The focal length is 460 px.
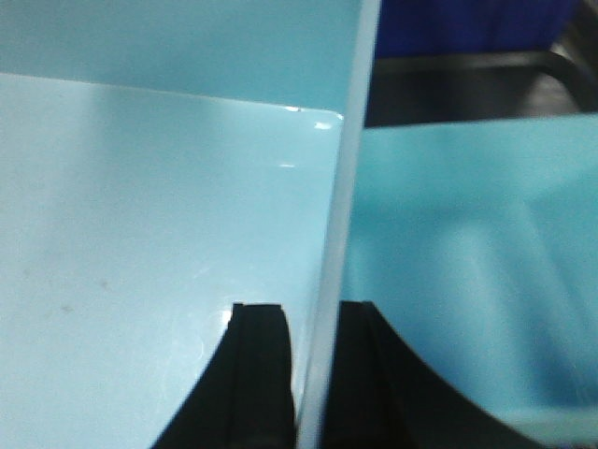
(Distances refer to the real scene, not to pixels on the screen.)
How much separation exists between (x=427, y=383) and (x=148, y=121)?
0.177m

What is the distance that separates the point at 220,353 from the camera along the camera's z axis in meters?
0.086

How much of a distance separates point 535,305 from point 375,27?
27.4cm

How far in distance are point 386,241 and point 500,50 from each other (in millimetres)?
284

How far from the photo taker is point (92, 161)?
204 millimetres

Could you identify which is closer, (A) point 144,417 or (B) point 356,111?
(B) point 356,111

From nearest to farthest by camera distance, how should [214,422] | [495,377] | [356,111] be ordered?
1. [214,422]
2. [356,111]
3. [495,377]

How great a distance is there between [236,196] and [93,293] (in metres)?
0.068

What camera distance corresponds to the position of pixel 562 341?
322mm

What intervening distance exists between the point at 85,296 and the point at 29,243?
3.5 centimetres

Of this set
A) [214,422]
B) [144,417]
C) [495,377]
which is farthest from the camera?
[495,377]

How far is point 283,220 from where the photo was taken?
19.4 centimetres

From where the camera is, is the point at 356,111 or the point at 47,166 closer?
the point at 356,111

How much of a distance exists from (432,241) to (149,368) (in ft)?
0.828

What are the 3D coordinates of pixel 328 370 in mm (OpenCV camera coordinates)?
(5, 28, 81)

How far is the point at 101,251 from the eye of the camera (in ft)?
0.625

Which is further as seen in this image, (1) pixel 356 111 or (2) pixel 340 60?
(2) pixel 340 60

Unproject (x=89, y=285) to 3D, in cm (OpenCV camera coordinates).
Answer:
(-8.4, 3.1, 18.6)

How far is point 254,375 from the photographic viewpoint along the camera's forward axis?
0.081 m

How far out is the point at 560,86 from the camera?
48.3 centimetres

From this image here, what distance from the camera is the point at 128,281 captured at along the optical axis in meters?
0.186

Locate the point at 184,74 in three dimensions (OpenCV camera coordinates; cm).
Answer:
(-5.2, -6.2, 21.3)

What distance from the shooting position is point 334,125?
0.705ft
